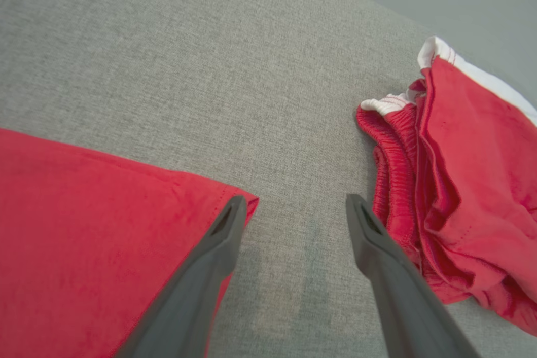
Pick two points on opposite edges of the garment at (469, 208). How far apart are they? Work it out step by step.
Actual span: about 17.7 cm
Opposite edges: (436, 37), (489, 308)
Span in the image = sqrt((489 - 436)^2 + (308 - 37)^2) = 276 px
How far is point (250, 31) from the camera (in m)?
0.179
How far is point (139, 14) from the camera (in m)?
0.155
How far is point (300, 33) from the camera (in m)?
0.194
